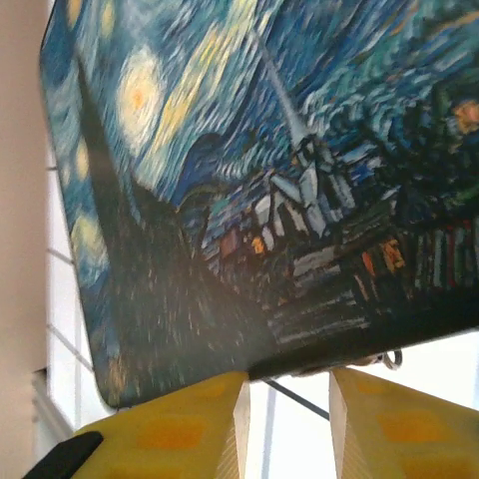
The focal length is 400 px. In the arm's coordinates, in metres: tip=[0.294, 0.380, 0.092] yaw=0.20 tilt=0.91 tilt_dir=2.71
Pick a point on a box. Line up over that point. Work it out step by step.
Box: pixel (379, 319)
Going straight down, the gripper lands at: (436, 335)
Error right in the picture ≈ 0.028 m, ignoring height (the point only appears left of the landing spot because of the viewpoint)
Error up in the picture ≈ 0.020 m
Picture right, in the arm's axes = (cos(yaw), sin(yaw)) = (cos(0.20), sin(0.20)) = (0.980, 0.199)
Picture up, in the arm's axes = (-sin(yaw), cos(yaw)) = (-0.199, 0.980)
Move = error right × picture right + error up × picture up = 0.028 × (0.980, 0.199) + 0.020 × (-0.199, 0.980) = (0.023, 0.025) m
New position = tip + move = (0.294, 0.380) + (0.023, 0.025) = (0.317, 0.405) m
Length of the move = √(0.023² + 0.025²) = 0.034 m
Lined up before moving (within 0.02 m)? 0.034 ≥ 0.02, so no
